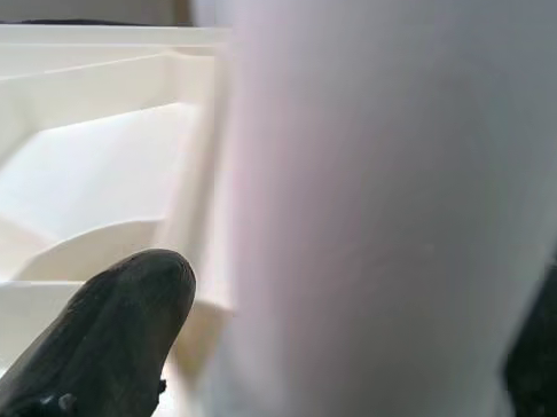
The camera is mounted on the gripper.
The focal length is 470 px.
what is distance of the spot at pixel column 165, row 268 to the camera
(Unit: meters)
Its depth is about 0.090 meters.
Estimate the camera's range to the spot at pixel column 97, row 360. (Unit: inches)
Depth: 2.5 inches.
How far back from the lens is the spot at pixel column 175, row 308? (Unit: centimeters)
Maybe 8.8 centimeters.
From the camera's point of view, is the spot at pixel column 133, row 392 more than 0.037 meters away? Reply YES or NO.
YES
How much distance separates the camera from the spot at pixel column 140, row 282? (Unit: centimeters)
That's 7.9 centimeters.
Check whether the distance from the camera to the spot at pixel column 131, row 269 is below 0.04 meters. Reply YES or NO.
NO
